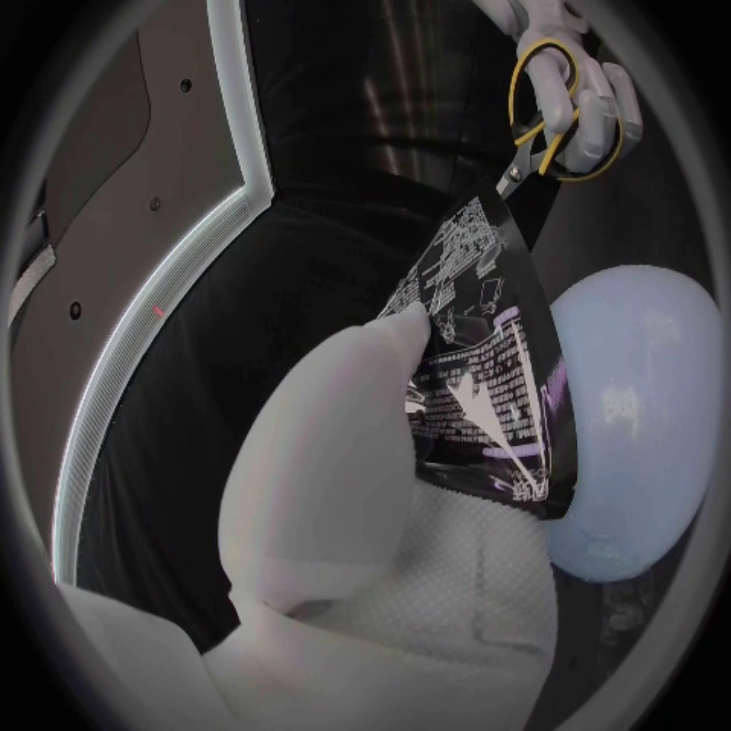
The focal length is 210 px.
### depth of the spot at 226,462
0.606 m

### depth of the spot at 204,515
0.521 m

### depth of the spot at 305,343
0.809 m

